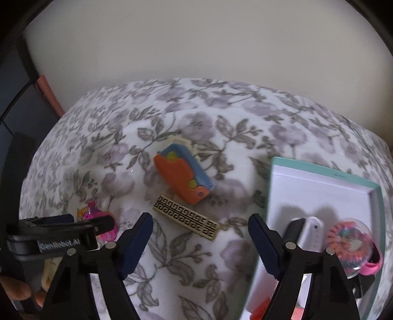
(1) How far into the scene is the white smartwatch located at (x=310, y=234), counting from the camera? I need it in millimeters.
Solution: Approximately 133 millimeters.
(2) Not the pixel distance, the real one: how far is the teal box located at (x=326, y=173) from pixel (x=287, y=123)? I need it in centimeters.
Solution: It's about 12 centimeters.
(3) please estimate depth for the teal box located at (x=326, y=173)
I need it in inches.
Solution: The depth is 6 inches.
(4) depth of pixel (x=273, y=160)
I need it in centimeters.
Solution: Pixel (x=273, y=160) sits about 16 centimeters away.
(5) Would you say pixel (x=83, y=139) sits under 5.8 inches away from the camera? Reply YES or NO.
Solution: NO
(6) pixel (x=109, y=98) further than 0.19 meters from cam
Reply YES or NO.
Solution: YES
